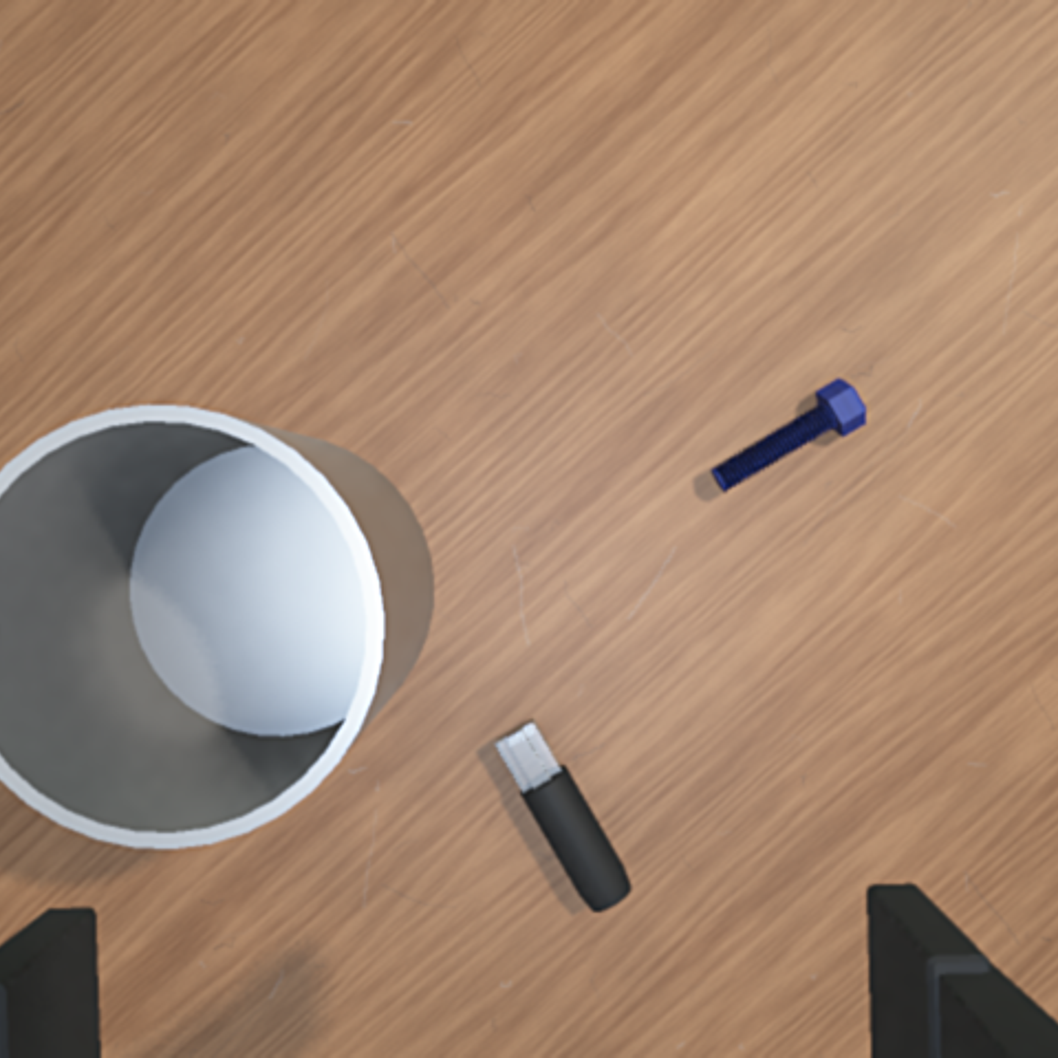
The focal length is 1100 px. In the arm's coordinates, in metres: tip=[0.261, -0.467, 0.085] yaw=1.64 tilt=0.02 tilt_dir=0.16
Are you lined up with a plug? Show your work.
Plug: pixel (565, 818)
Spot straight below the gripper: (525, 706)
Offset right in the image ~ 0.010 m
Offset up in the image ~ -0.027 m
Image right, in the arm's axes = (cos(yaw), sin(yaw)) = (cos(1.64), sin(1.64)) = (-0.069, 0.998)
Image up, in the arm's axes = (-sin(yaw), cos(yaw)) = (-0.998, -0.069)
Move = offset right * image right + offset up * image up = 0.010 * (-0.069, 0.998) + (-0.027) * (-0.998, -0.069) = (0.026, 0.012) m
Goal = tip + move = (0.261, -0.467) + (0.026, 0.012) = (0.287, -0.455) m
Distance to move = sqrt(0.026**2 + 0.012**2) = 0.029 m
Lined up (within 0.02 m)? 0.029 >= 0.02, so no
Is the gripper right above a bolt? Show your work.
Bolt: pixel (796, 433)
Spot straight below the gripper: (525, 706)
Offset right in the image ~ 0.074 m
Offset up in the image ~ 0.072 m
Image right, in the arm's axes = (cos(yaw), sin(yaw)) = (cos(1.64), sin(1.64)) = (-0.069, 0.998)
Image up, in the arm's axes = (-sin(yaw), cos(yaw)) = (-0.998, -0.069)
Move = offset right * image right + offset up * image up = 0.074 * (-0.069, 0.998) + 0.072 * (-0.998, -0.069) = (-0.077, 0.069) m
Goal = tip + move = (0.261, -0.467) + (-0.077, 0.069) = (0.184, -0.398) m
Distance to move = sqrt((-0.077)**2 + 0.069**2) = 0.103 m
Lined up (within 0.02 m)? 0.103 >= 0.02, so no
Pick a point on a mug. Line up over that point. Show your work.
Mug: pixel (170, 620)
Spot straight below the gripper: (525, 706)
Offset right in the image ~ -0.094 m
Offset up in the image ~ 0.028 m
Image right, in the arm's axes = (cos(yaw), sin(yaw)) = (cos(1.64), sin(1.64)) = (-0.069, 0.998)
Image up, in the arm's axes = (-sin(yaw), cos(yaw)) = (-0.998, -0.069)
Move = offset right * image right + offset up * image up = -0.094 * (-0.069, 0.998) + 0.028 * (-0.998, -0.069) = (-0.021, -0.096) m
Goal = tip + move = (0.261, -0.467) + (-0.021, -0.096) = (0.240, -0.563) m
Distance to move = sqrt((-0.021)**2 + (-0.096)**2) = 0.098 m
Lined up before the move (within 0.02 m)? 0.098 >= 0.02, so no
